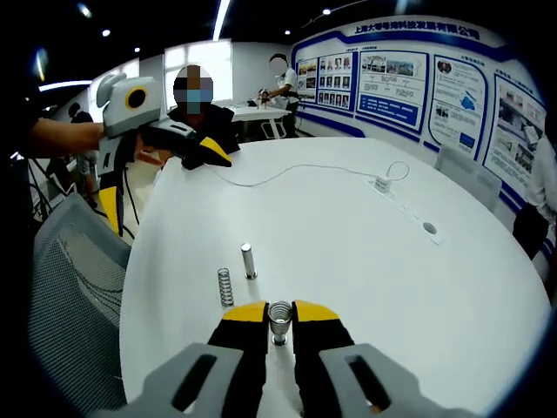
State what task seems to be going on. The gripper seems to be picking up or putting together small metal parts on the table.
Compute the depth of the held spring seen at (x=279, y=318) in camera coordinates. Depth: 0.11 meters.
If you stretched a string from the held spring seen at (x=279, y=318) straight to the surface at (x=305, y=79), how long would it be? Looks like 4.42 meters.
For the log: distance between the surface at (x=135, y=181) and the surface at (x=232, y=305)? I get 3.26 meters.
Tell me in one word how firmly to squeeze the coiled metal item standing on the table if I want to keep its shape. Gently
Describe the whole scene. A gripper with yellow-tipped fingers reaches over a large white table holding small metal parts and a white cable. Another yellow-tipped gripper is at the left, and a few people are around the room. Blue and white display panels with pictures and text cover the wall on the right.
